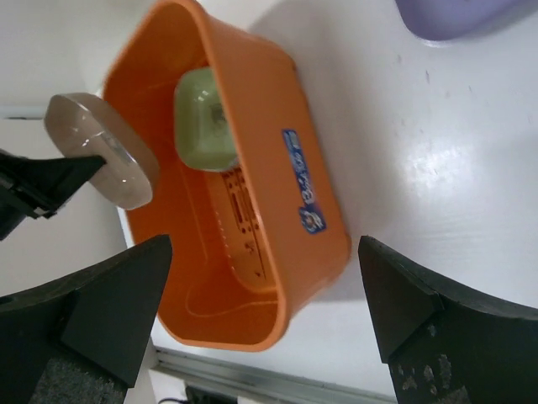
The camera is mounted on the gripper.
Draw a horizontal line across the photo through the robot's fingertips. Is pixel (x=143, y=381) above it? no
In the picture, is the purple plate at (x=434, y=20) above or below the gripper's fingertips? above
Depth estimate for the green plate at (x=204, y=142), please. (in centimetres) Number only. 51.1
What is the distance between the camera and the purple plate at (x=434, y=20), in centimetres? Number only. 31.7
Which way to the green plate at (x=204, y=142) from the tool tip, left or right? left
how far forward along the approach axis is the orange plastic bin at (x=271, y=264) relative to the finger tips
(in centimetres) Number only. 6.3
